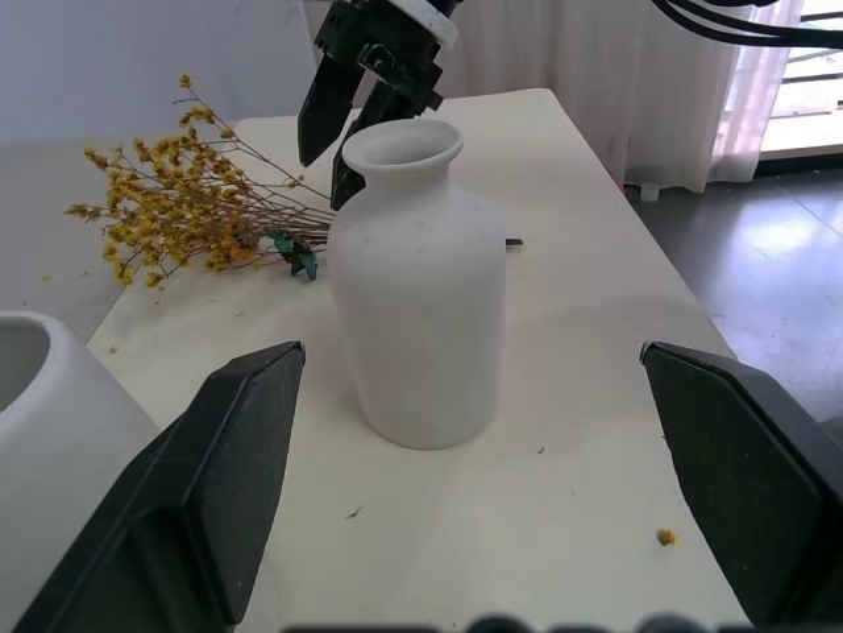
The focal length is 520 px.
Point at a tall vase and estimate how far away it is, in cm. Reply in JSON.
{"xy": [416, 251], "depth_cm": 20.5}
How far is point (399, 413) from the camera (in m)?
0.241
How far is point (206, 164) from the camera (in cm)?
35.7
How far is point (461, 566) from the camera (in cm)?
21.5
